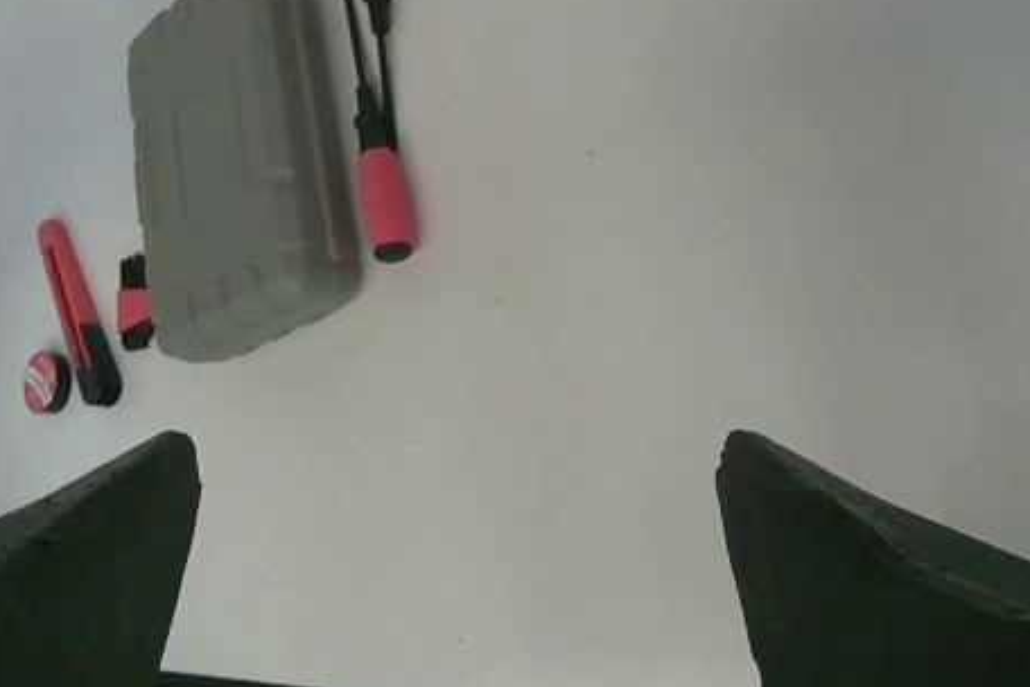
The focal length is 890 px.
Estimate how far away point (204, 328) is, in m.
0.45
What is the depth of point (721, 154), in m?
0.34
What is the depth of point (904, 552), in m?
0.09
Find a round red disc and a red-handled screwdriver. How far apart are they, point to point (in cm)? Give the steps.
Round red disc: at (48, 374), depth ≈ 59.3 cm
Red-handled screwdriver: at (385, 197), depth ≈ 41.6 cm
Difference in the image plane ≈ 25.9 cm
Depth difference = 59.3 − 41.6 = 17.7 cm
Total distance = √(difference in the image plane² + depth difference²) = √(25.9² + 17.7²) = 31.4 cm
